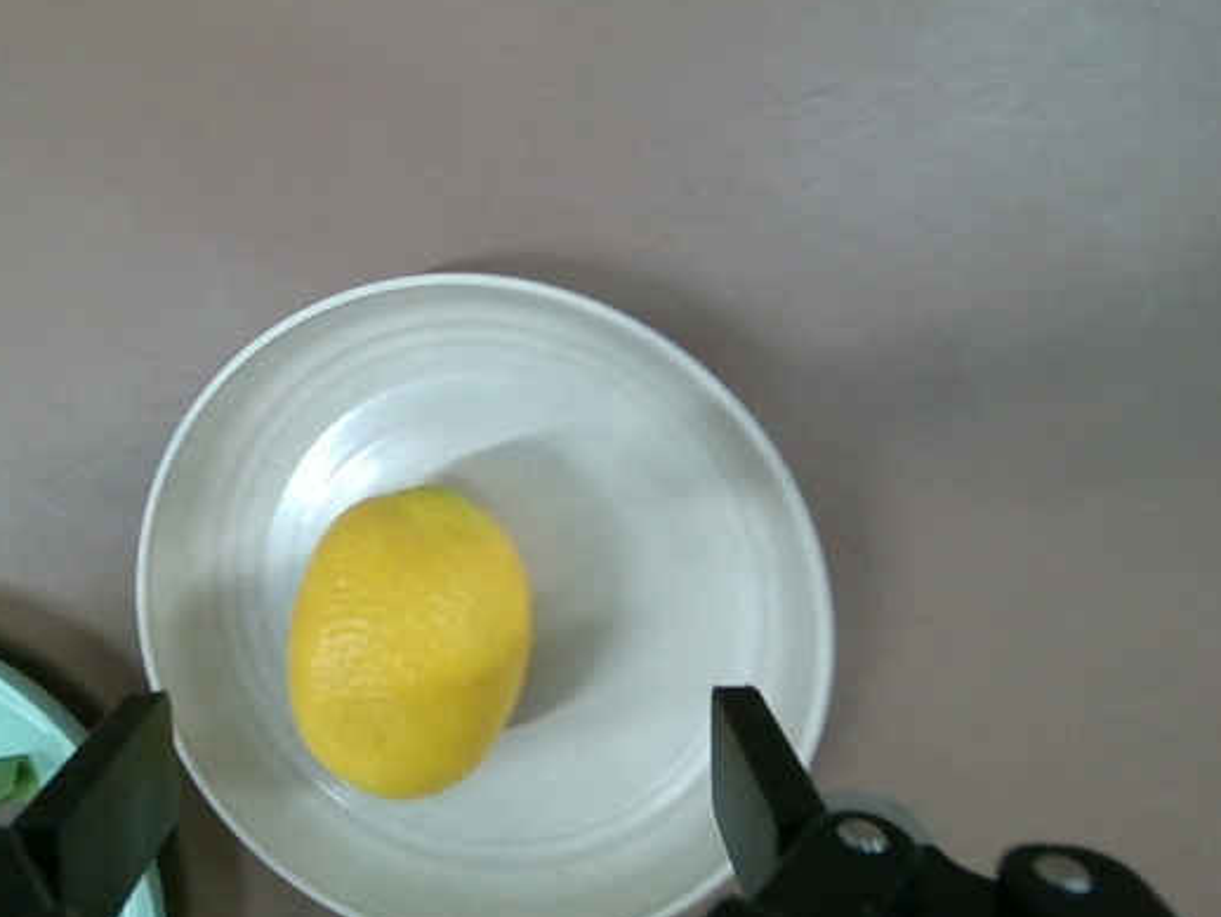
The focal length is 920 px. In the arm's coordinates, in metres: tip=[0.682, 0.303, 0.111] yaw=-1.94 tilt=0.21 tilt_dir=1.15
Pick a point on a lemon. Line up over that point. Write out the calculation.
Lemon: pixel (413, 602)
Spot straight below the gripper: (518, 576)
Offset right in the picture ≈ -0.022 m
Offset up in the picture ≈ -0.001 m
Picture right, in the arm's axes = (cos(yaw), sin(yaw)) = (cos(-1.94), sin(-1.94)) = (-0.361, -0.933)
Picture up, in the arm's axes = (-sin(yaw), cos(yaw)) = (0.933, -0.361)
Move = offset right * picture right + offset up * picture up = -0.022 * (-0.361, -0.933) + (-0.001) * (0.933, -0.361) = (0.007, 0.021) m
Target = tip + move = (0.682, 0.303) + (0.007, 0.021) = (0.689, 0.324) m
Length of the move = sqrt(0.007^2 + 0.021^2) = 0.022 m
Lined up to begin with (within 0.02 m)? 0.022 >= 0.02, so no
